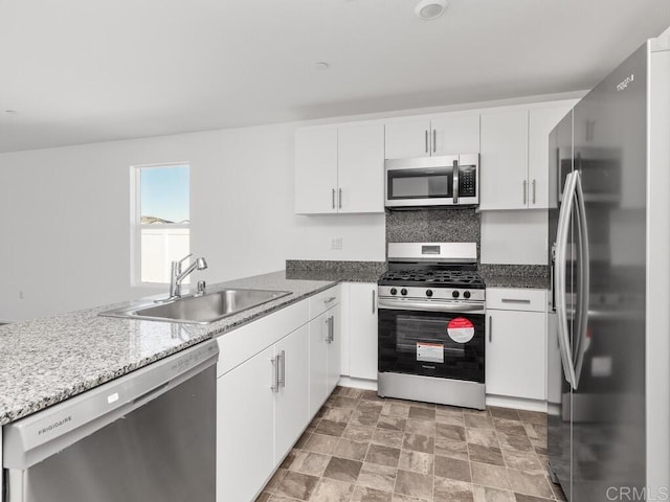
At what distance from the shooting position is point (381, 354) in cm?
269

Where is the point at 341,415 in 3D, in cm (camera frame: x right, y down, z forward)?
(5, 112, 246)

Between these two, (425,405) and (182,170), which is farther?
(182,170)

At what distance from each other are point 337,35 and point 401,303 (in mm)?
1777

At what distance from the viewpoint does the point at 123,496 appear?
0.91 m

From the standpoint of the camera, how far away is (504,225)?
3.03 meters

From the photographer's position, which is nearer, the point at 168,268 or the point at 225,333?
the point at 225,333

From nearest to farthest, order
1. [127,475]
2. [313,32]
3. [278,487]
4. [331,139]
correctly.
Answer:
[127,475], [278,487], [313,32], [331,139]

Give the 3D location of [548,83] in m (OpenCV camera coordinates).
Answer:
(1.60, -1.26, 2.72)

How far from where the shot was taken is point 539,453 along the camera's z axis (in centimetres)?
204

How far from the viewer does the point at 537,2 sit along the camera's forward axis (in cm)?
179

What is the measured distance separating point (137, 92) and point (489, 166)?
2.82m

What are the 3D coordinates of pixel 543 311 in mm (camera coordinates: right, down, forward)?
(1433, 413, 2477)

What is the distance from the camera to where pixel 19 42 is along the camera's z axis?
7.10 feet

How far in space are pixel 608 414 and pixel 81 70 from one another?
3468 millimetres

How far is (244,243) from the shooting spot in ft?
12.4

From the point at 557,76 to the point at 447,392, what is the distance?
2.41 meters

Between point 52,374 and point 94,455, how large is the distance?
21 centimetres

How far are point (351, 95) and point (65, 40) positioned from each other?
1.90 metres

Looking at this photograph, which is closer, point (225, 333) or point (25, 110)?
point (225, 333)

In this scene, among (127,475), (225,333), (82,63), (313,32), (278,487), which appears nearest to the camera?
(127,475)

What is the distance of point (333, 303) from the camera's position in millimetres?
2682

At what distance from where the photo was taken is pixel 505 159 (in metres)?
2.71
